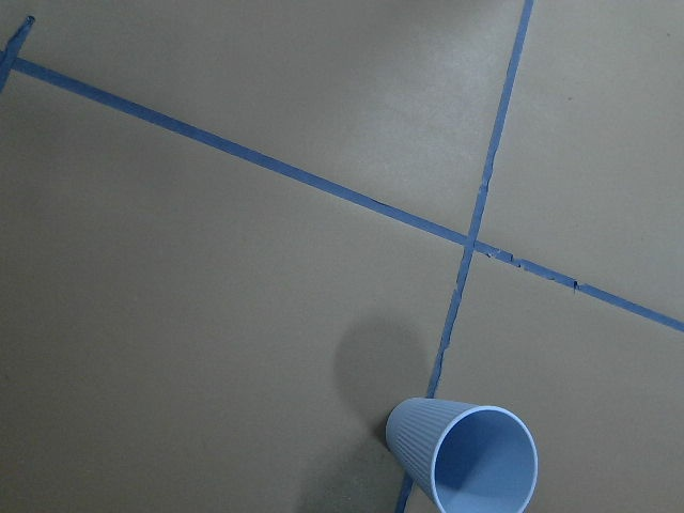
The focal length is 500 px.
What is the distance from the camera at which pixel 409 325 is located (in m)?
0.44

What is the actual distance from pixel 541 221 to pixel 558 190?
0.04 metres

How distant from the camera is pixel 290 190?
1.356 feet

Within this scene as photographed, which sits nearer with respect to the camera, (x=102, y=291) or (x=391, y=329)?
(x=102, y=291)

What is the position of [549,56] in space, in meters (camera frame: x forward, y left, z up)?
(0.511, -0.213, 0.209)

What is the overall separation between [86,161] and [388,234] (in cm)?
24.6

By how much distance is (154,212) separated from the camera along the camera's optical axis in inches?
14.90

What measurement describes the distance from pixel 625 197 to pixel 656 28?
209mm

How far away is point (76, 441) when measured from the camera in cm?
35.1

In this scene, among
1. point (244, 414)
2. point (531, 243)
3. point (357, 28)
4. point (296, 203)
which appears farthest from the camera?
point (531, 243)

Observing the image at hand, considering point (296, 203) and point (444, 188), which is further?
point (444, 188)

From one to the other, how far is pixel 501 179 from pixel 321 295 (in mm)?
213

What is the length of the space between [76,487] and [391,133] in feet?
1.22

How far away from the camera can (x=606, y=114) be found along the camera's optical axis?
0.53m

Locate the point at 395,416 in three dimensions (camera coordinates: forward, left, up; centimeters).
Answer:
(41.5, -4.5, -13.1)

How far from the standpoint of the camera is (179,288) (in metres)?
0.38

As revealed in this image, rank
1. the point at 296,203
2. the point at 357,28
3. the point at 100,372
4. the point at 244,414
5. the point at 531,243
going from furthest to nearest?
the point at 531,243
the point at 357,28
the point at 296,203
the point at 244,414
the point at 100,372

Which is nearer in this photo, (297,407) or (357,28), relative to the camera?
(297,407)

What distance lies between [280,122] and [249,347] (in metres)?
0.19

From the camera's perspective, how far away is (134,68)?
15.02 inches

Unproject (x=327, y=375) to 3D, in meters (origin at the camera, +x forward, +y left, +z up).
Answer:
(0.412, 0.012, -0.096)

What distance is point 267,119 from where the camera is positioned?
41.2 centimetres

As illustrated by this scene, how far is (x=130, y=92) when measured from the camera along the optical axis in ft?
1.25
